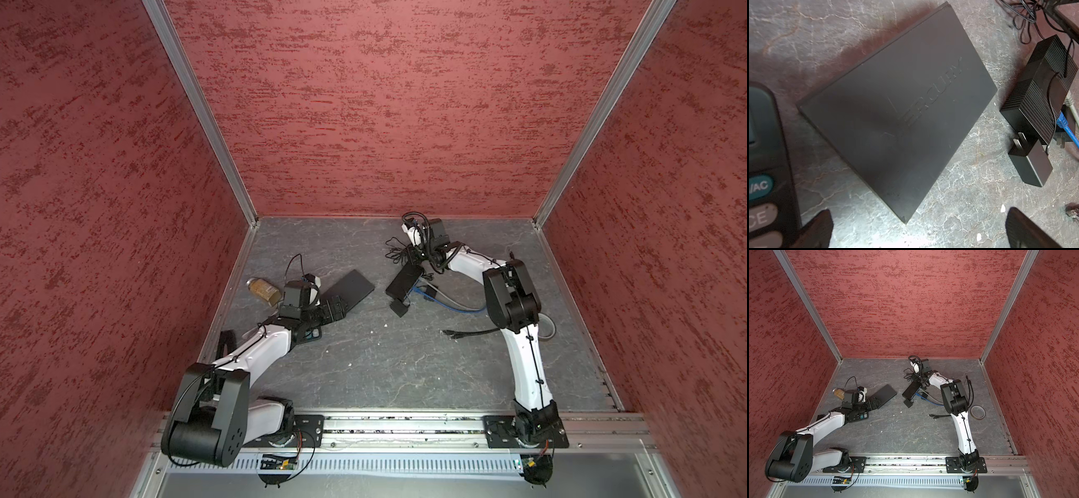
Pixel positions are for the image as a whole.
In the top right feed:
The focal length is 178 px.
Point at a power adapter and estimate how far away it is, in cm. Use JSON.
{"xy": [1029, 163], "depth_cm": 21.4}
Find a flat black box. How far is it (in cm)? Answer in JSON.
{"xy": [898, 114], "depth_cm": 13.2}
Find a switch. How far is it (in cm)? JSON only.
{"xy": [1040, 97], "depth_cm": 23.7}
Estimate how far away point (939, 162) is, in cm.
14.7
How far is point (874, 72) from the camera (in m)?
0.13
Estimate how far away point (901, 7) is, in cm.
17.7
